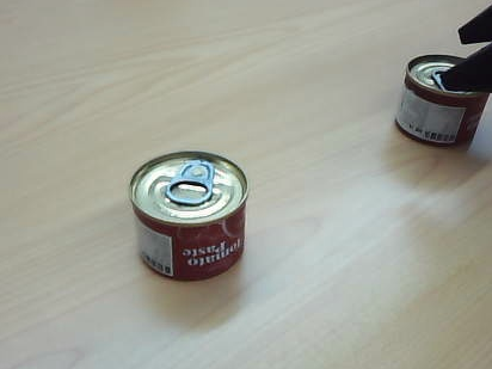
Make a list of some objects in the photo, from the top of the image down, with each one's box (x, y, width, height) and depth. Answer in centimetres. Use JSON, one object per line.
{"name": "red tomato paste can", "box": [395, 55, 93, 91], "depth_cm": 33.7}
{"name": "red tomato paste can", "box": [130, 152, 118, 129], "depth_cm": 23.9}

